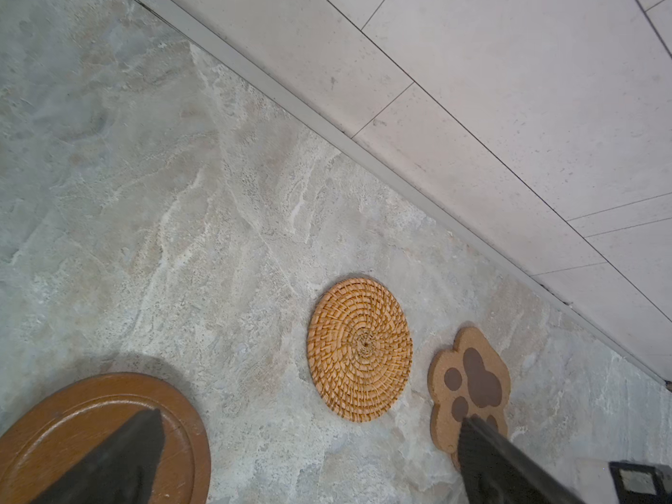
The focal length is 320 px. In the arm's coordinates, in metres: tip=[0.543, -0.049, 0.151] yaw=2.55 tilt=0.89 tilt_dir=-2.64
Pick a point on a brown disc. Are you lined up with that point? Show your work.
Brown disc: pixel (69, 423)
Where the gripper would land if it went straight down: (202, 384)
Error right in the picture ≈ -0.068 m
Error up in the picture ≈ -0.013 m
Picture right, in the arm's axes = (cos(yaw), sin(yaw)) = (cos(2.55), sin(2.55)) = (-0.830, 0.558)
Picture up, in the arm's axes = (-sin(yaw), cos(yaw)) = (-0.558, -0.830)
Move = error right * picture right + error up * picture up = -0.068 * (-0.830, 0.558) + (-0.013) * (-0.558, -0.830) = (0.064, -0.027) m
Target = tip + move = (0.543, -0.049) + (0.064, -0.027) = (0.607, -0.076) m
Length of the move = sqrt(0.064^2 + (-0.027)^2) = 0.069 m
Lined up (within 0.02 m)? 0.069 >= 0.02, so no
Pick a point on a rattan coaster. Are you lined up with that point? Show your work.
Rattan coaster: pixel (360, 345)
Where the gripper would land if it went straight down: (202, 384)
Error right in the picture ≈ 0.125 m
Error up in the picture ≈ 0.022 m
Picture right, in the arm's axes = (cos(yaw), sin(yaw)) = (cos(2.55), sin(2.55)) = (-0.830, 0.558)
Picture up, in the arm's axes = (-sin(yaw), cos(yaw)) = (-0.558, -0.830)
Move = error right * picture right + error up * picture up = 0.125 * (-0.830, 0.558) + 0.022 * (-0.558, -0.830) = (-0.116, 0.051) m
Target = tip + move = (0.543, -0.049) + (-0.116, 0.051) = (0.427, 0.002) m
Length of the move = sqrt((-0.116)^2 + 0.051^2) = 0.127 m
Lined up (within 0.02 m)? 0.127 >= 0.02, so no
